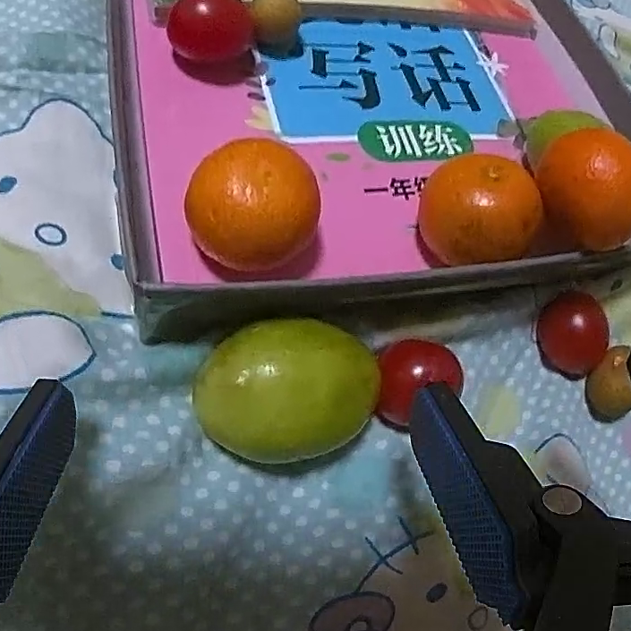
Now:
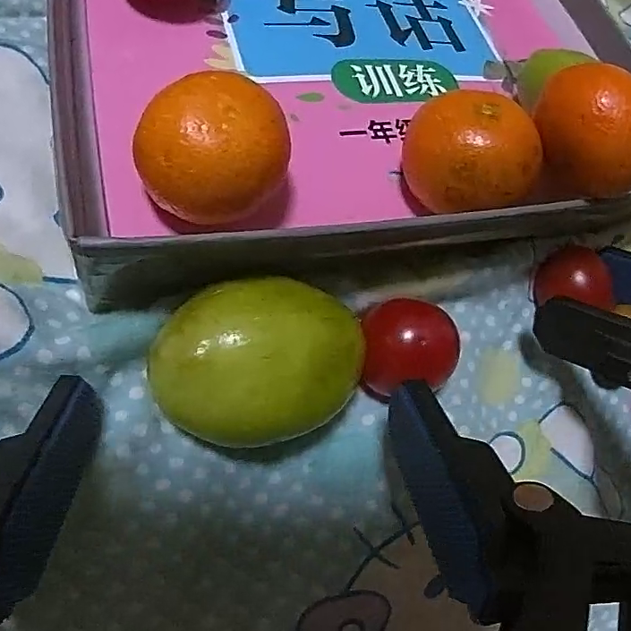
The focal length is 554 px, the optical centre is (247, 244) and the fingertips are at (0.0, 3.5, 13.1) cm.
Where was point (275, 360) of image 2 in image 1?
[303, 389]
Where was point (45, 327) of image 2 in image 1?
[105, 354]
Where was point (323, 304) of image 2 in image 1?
[345, 342]
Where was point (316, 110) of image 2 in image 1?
[343, 169]
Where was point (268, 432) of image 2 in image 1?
[294, 451]
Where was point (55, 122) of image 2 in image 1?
[117, 177]
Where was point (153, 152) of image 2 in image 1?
[202, 209]
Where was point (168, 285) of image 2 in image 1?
[211, 322]
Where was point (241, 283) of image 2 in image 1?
[274, 322]
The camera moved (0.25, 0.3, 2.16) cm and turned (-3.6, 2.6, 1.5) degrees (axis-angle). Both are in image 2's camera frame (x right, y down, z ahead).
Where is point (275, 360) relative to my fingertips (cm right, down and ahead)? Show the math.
In image 1: (303, 389)
Lens distortion: small
Without the rotation = (303, 389) rotated by (3.6, -2.6, -1.5) degrees = (280, 351)
Shift in y = 351 - 360 = -9 px, too small to triangulate
Estimated depth ≈ 11.1 cm
Right of the camera = (x - centre x) * depth / focal length = (275 - 247) * 11.1 / 554 = 0.6 cm
Down from the camera = (y - centre y) * depth / focal length = (360 - 244) * 11.1 / 554 = 2.3 cm
From the fingertips = (right, down, depth) - fingertips = (0.6, 2.3, 11.1) - (0.0, 3.5, 13.1) = (0.6, -1.2, -2.0) cm
Would the fingertips close on that exact spot? maybe
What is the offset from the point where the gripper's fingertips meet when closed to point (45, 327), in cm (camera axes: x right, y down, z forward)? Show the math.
In image 1: (105, 354)
Lens distortion: too large to triangulate
Estimated depth ≈ 11.7 cm
Right of the camera ≈ -4.5 cm
Down from the camera ≈ 1.9 cm
From the fingertips = (right, down, depth) - fingertips = (-4.5, 1.9, 11.7) - (0.0, 3.5, 13.1) = (-4.5, -1.6, -1.4) cm
Would the fingertips close on that exact spot? no
